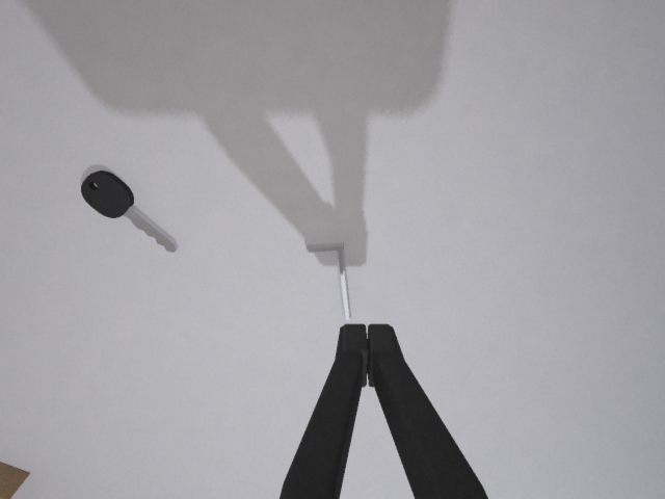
Looking at the image, how far left or right of the fingertips is the key at (121, 204), in centimeters? A rough figure will do. Answer in a sentence.
Answer:
To be in line with the key at (121, 204), the fingertips should slide 12 cm to the left.
Looking at the image, how far left or right of the fingertips is the hex key at (341, 270), in centimeters? A rough figure will do. Answer in a sentence.
Answer:
To be in line with the hex key at (341, 270), the fingertips should slide 1 cm to the left.
Looking at the image, how far left or right of the fingertips is the spot at pixel (273, 229), in centimeters? A rough figure will do. Answer in a sentence.
Answer:
To be in line with the spot at pixel (273, 229), the fingertips should slide 5 cm to the left.
Looking at the image, how far left or right of the fingertips is the spot at pixel (537, 454), in centimeters? A rough figure will do. Answer in a sentence.
Answer:
To be in line with the spot at pixel (537, 454), the fingertips should slide 14 cm to the right.
Looking at the image, how far left or right of the fingertips is the spot at pixel (621, 290), in centimeters? A rough figure will do. Answer in a sentence.
Answer:
To be in line with the spot at pixel (621, 290), the fingertips should slide 14 cm to the right.
Distance the end effector must still advance to draw even with the key at (121, 204), in centimeters? A rough figure will do. Answer in a sentence.
Answer:
Along the tool axis, the key at (121, 204) sits beyond the tool tip by 3 cm.
Gripper vs the hex key at (341, 270) in the camera picture: move up or move down to point straight at it? Answer in a sentence.
Answer:
To point straight at the hex key at (341, 270), the robot's hand shifts in its camera picture up.
